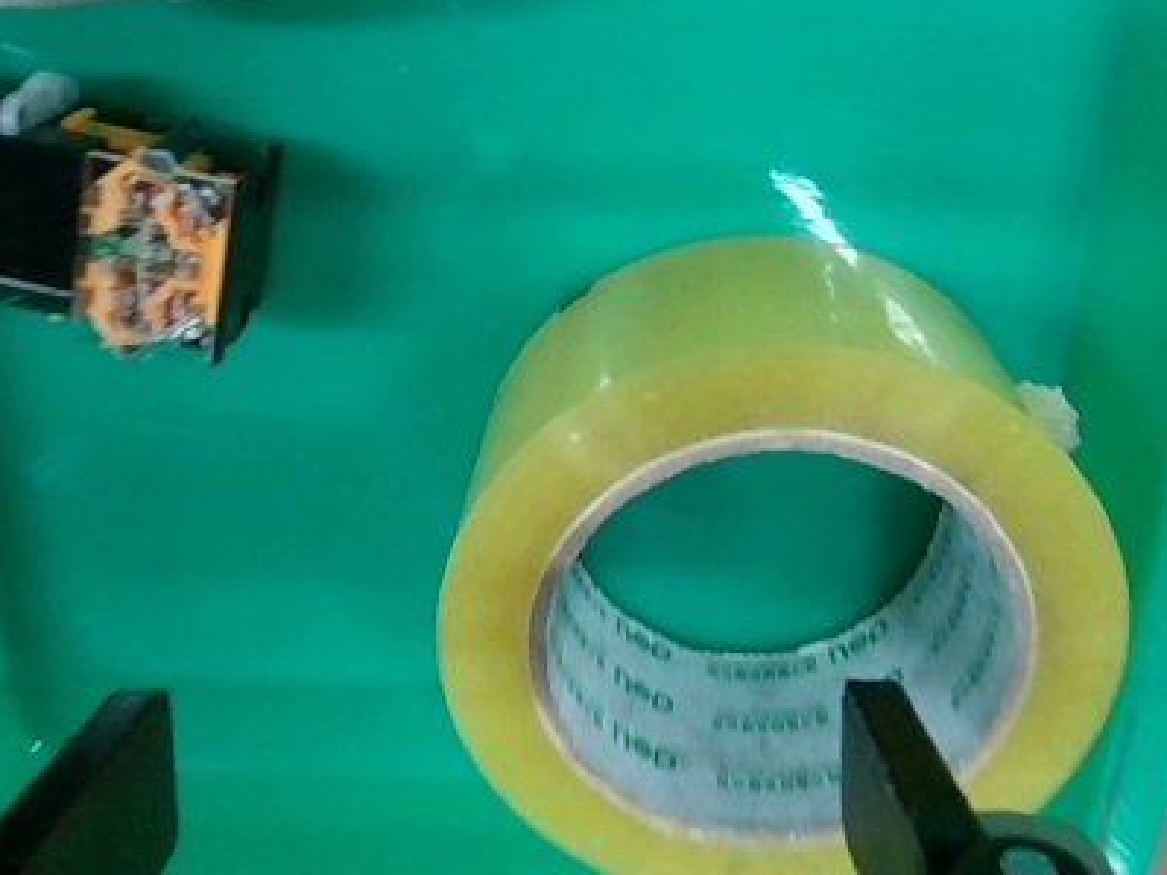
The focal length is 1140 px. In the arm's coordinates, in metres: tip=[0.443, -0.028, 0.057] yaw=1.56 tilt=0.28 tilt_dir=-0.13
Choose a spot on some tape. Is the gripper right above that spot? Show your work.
Tape: at (767, 355)
Going straight down, the gripper lands at: (523, 631)
Gap right in the picture ≈ 0.037 m
Gap up in the picture ≈ 0.045 m
Picture right, in the arm's axes = (cos(yaw), sin(yaw)) = (cos(1.56), sin(1.56)) = (0.011, 1.000)
Picture up, in the arm's axes = (-sin(yaw), cos(yaw)) = (-1.000, 0.011)
Move = gap right * picture right + gap up * picture up = 0.037 * (0.011, 1.000) + 0.045 * (-1.000, 0.011) = (-0.045, 0.037) m
New position = tip + move = (0.443, -0.028) + (-0.045, 0.037) = (0.398, 0.009) m
Length of the move = sqrt((-0.045)^2 + 0.037^2) = 0.058 m
Lined up (within 0.02 m)? 0.058 >= 0.02, so no
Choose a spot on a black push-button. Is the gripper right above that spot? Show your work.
Black push-button: at (21, 209)
Going straight down, the gripper lands at: (523, 631)
Gap right in the picture ≈ -0.080 m
Gap up in the picture ≈ 0.064 m
Picture right, in the arm's axes = (cos(yaw), sin(yaw)) = (cos(1.56), sin(1.56)) = (0.011, 1.000)
Picture up, in the arm's axes = (-sin(yaw), cos(yaw)) = (-1.000, 0.011)
Move = gap right * picture right + gap up * picture up = -0.080 * (0.011, 1.000) + 0.064 * (-1.000, 0.011) = (-0.065, -0.079) m
New position = tip + move = (0.443, -0.028) + (-0.065, -0.079) = (0.378, -0.107) m
Length of the move = sqrt((-0.065)^2 + (-0.079)^2) = 0.102 m
Lined up (within 0.02 m)? 0.102 >= 0.02, so no
